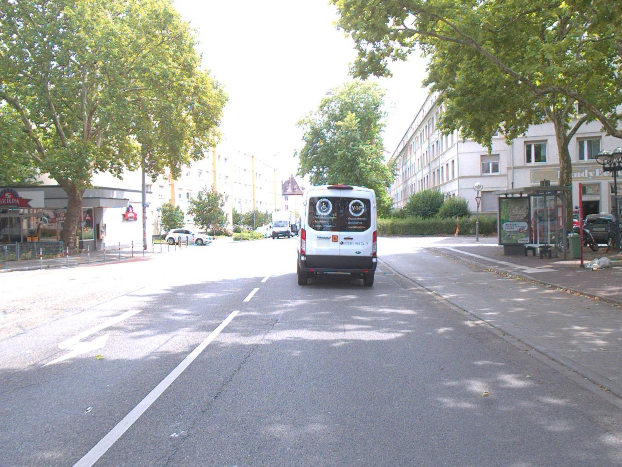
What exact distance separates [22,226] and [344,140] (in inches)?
1447

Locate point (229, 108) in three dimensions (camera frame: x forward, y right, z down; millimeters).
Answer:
(42184, -5235, -7657)

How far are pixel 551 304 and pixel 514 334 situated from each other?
3499 mm

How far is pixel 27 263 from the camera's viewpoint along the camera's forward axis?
30553 millimetres

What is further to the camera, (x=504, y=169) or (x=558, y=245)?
(x=504, y=169)

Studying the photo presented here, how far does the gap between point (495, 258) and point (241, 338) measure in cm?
1649

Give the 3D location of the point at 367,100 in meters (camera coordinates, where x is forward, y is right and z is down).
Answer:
(73.00, 6.32, -14.13)

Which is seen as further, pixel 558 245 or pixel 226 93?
pixel 226 93

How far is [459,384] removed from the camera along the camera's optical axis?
6.63 meters

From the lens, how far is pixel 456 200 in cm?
5251

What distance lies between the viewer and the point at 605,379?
21.6 ft

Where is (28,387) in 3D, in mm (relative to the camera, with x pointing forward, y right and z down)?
(6572, -2808, 1452)

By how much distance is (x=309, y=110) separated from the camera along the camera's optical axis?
2886 inches

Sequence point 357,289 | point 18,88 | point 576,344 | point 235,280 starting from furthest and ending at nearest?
1. point 18,88
2. point 235,280
3. point 357,289
4. point 576,344

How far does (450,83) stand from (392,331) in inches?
604

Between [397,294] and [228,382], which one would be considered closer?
[228,382]

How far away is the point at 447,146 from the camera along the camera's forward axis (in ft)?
210

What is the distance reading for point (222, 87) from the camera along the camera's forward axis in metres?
36.7

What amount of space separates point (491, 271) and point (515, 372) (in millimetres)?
13849

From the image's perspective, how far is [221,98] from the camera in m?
37.9

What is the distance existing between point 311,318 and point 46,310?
17.1 feet

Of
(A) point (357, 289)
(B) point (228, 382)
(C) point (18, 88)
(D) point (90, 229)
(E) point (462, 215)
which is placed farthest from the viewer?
(E) point (462, 215)

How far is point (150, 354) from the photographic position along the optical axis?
8.16m
